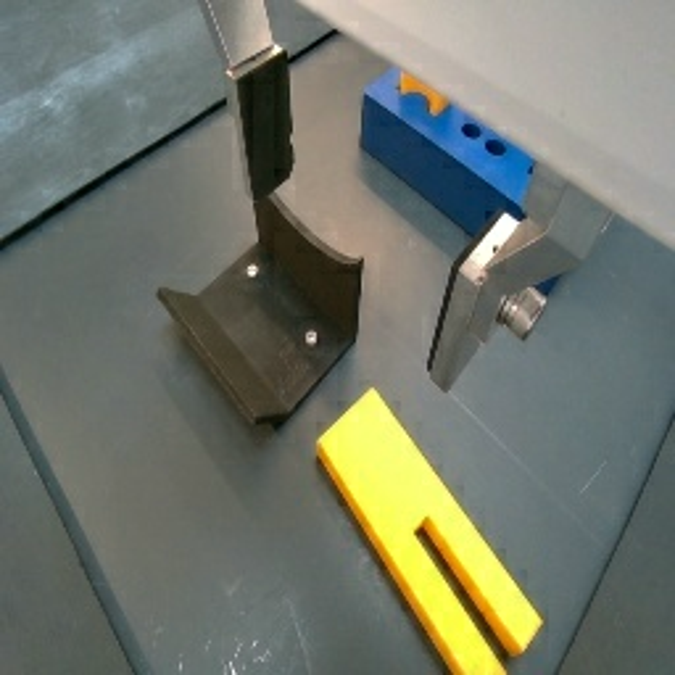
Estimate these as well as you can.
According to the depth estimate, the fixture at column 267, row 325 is 34.3 cm from the camera.
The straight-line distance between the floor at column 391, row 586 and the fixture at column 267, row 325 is 17.6 cm.
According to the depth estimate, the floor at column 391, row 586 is 26.3 cm from the camera.
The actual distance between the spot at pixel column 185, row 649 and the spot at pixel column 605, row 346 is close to 36.1 cm.
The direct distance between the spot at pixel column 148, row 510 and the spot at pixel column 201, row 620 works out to 6.9 cm.
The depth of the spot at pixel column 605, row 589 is 25.2 cm.
